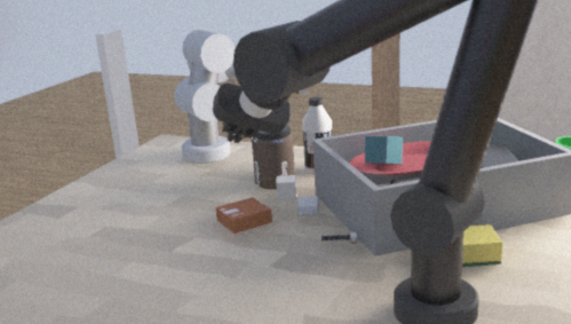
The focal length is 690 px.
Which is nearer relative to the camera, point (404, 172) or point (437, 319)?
point (437, 319)

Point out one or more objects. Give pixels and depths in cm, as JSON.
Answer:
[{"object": "block", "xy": [383, 150], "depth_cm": 127.7}, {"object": "box", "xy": [244, 214], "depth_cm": 128.5}, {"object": "plug", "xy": [308, 206], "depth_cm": 132.5}, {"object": "jar", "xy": [272, 157], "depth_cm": 144.0}]

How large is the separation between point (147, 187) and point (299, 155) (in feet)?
1.217

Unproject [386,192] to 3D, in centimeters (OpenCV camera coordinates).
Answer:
(16.5, 5.0, 112.5)

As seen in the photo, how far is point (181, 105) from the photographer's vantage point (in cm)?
165.7

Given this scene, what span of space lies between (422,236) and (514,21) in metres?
0.293

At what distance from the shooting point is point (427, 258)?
918 mm

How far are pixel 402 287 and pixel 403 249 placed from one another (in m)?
0.189

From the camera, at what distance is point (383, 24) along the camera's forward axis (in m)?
0.827

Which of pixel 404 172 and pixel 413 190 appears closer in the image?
pixel 413 190

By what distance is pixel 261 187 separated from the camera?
1.476 meters

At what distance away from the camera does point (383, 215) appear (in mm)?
1137

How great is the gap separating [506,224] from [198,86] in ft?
2.501

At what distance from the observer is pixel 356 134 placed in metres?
1.402

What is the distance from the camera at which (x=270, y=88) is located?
902 mm

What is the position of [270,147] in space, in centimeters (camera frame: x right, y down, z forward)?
(-3.0, -3.0, 143.2)

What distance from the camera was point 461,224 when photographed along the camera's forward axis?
2.887ft
